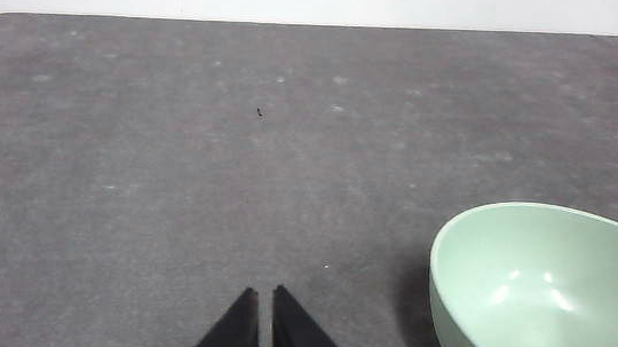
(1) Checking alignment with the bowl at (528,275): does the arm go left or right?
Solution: Right
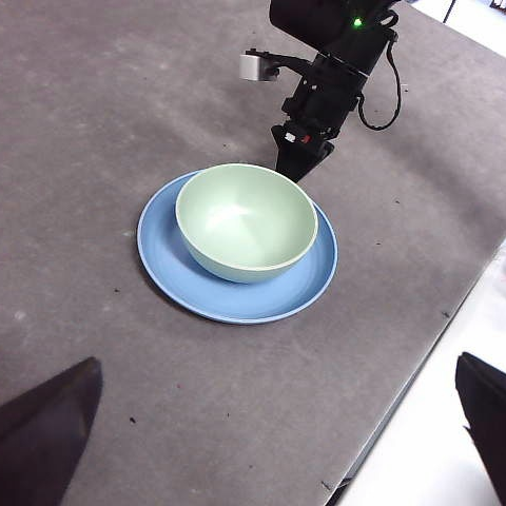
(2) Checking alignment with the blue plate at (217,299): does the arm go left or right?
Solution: Left
